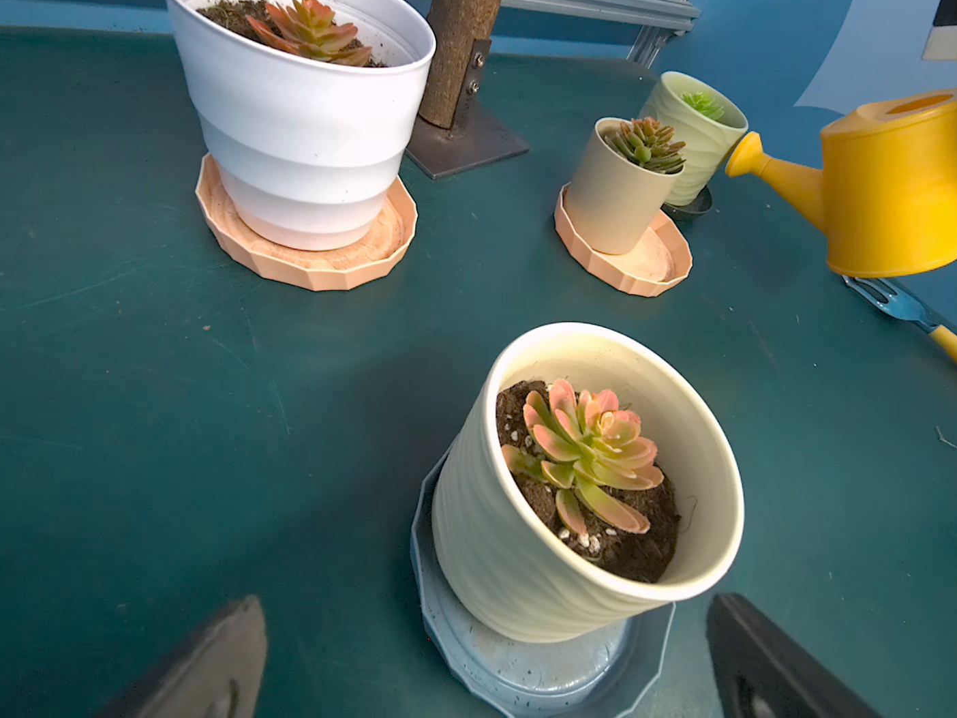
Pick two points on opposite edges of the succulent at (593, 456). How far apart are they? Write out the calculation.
Actual size: about 4.4 cm
Endpoints: (555, 494), (636, 414)
Apparent size = sqrt((636 - 555)^2 + (494 - 414)^2) = 114 px
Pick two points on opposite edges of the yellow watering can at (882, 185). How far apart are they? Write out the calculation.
Actual size: about 13.5 cm
Endpoints: (865, 105), (901, 274)
Apparent size = sqrt((901 - 865)^2 + (274 - 105)^2) = 173 px
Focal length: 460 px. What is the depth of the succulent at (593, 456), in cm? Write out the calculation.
Depth = focal length * actual size / apparent size = 460 * 4.4 / 114 = 17.8 cm
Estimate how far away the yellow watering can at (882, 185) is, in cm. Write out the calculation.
Depth = focal length * actual size / apparent size = 460 * 13.5 / 173 = 35.9 cm
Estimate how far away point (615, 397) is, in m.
0.190
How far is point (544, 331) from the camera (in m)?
0.180
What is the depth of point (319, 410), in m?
0.235
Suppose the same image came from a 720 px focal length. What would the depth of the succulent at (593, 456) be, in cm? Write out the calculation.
Depth = focal length * actual size / apparent size = 720 * 4.4 / 114 = 27.8 cm
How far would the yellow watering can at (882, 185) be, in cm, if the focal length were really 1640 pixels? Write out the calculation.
Depth = focal length * actual size / apparent size = 1640 * 13.5 / 173 = 128.0 cm
